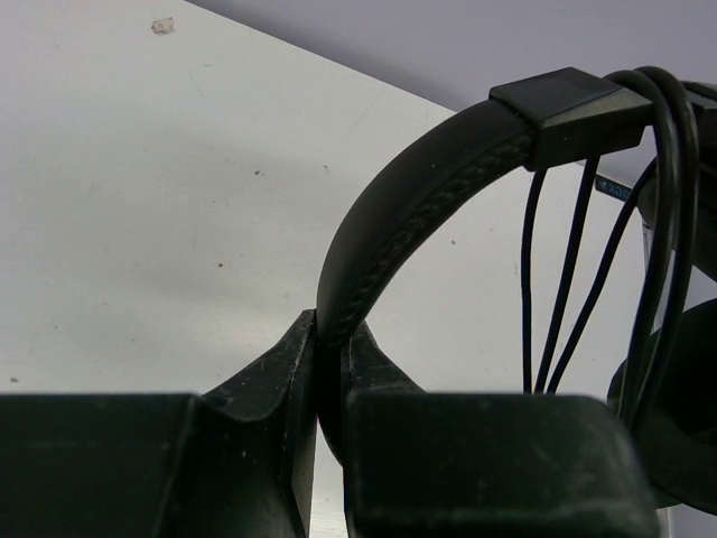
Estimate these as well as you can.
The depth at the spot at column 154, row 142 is 510 mm.
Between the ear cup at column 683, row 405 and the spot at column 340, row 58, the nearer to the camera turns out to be the ear cup at column 683, row 405.
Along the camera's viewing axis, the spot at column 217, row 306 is 492 mm out.
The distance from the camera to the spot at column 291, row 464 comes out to 73 mm.
